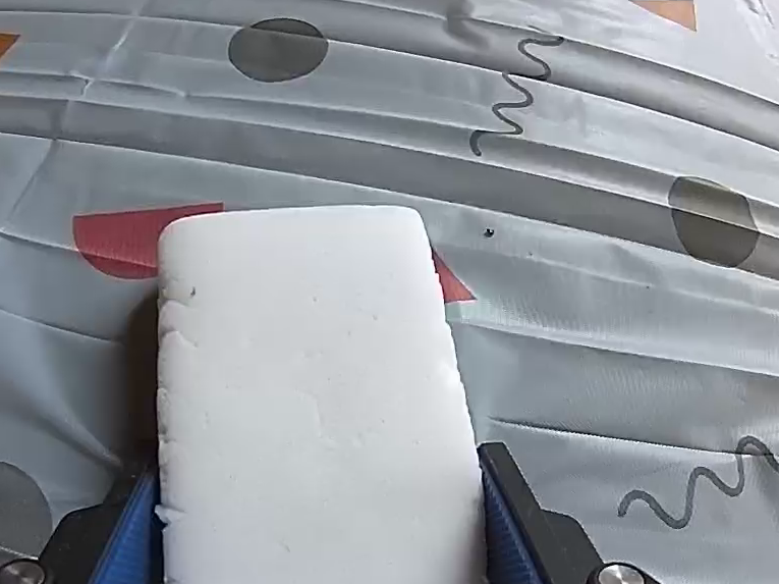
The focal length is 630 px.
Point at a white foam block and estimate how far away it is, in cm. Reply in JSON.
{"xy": [320, 475], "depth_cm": 10.4}
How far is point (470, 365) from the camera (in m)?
0.132
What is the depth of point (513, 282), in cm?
14.2
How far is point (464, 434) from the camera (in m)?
0.108
